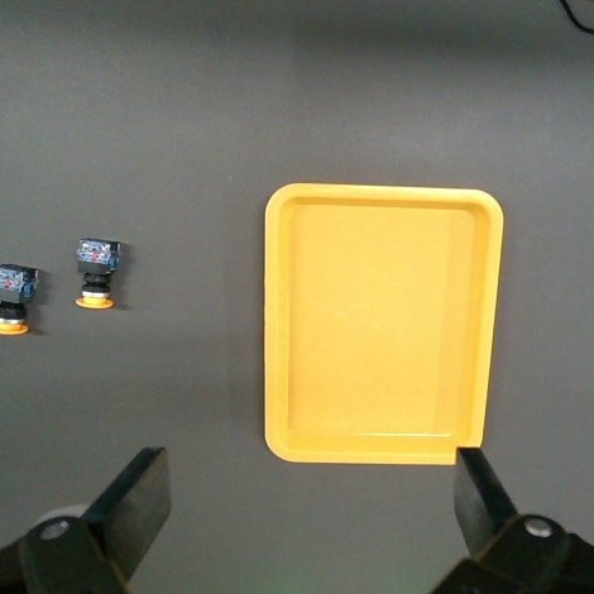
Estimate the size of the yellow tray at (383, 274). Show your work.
Real span: about 33.2 cm
Opposite edges: (374, 462), (385, 187)
Span in the image = sqrt((385 - 374)^2 + (462 - 187)^2) = 275 px
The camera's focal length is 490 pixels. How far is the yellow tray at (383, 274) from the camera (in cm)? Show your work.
Distance = focal length * real span / span in the image = 490 * 33.2 / 275 = 59.2 cm
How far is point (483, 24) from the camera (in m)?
0.532
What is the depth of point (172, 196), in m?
0.565
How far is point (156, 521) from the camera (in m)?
0.142
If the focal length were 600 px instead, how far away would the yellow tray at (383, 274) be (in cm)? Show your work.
Distance = focal length * real span / span in the image = 600 * 33.2 / 275 = 72.4 cm
